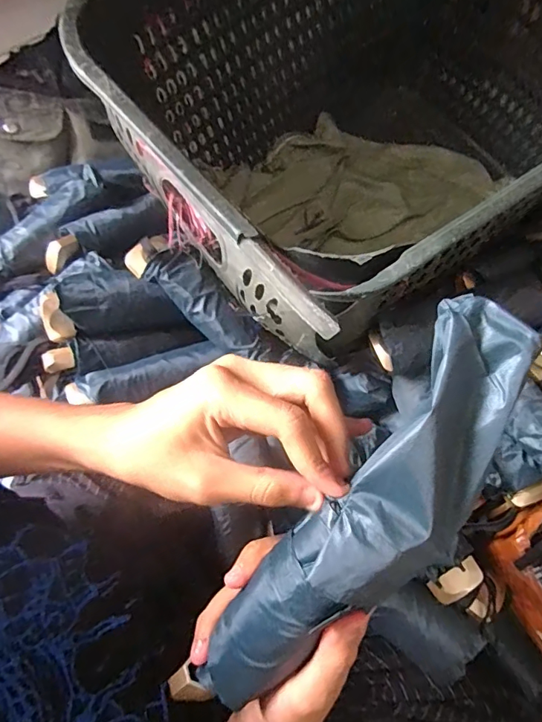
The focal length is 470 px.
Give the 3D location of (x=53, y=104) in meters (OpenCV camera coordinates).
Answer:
(-0.267, -0.321, 0.632)

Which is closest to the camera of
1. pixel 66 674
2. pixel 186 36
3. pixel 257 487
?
pixel 257 487

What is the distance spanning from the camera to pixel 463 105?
0.713m

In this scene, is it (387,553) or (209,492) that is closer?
(387,553)

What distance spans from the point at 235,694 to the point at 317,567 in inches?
3.82

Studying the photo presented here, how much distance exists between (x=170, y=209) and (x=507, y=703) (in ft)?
1.867

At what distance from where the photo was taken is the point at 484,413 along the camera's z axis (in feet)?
0.654

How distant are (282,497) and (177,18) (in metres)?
0.500

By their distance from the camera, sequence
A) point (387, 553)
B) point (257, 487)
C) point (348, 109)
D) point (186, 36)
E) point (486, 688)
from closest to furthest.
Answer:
point (387, 553) < point (257, 487) < point (486, 688) < point (186, 36) < point (348, 109)

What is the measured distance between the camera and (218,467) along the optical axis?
9.08 inches

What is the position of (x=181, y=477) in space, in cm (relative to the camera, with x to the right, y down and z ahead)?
(-4.1, 5.7, 23.3)

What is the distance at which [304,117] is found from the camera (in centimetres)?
72.1

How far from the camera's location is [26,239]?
0.552 meters

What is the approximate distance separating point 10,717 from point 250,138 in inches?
25.93

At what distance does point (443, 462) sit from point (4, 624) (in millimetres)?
272

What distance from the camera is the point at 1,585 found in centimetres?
30.1

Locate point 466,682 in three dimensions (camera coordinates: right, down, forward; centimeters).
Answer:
(19.5, 31.6, 43.7)

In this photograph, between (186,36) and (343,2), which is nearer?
(186,36)

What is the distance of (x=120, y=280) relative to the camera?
493mm

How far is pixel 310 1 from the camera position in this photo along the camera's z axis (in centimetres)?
59.2

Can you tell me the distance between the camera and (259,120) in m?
0.662

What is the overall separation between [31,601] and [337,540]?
0.734 ft

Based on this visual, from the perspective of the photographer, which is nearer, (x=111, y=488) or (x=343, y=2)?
(x=111, y=488)
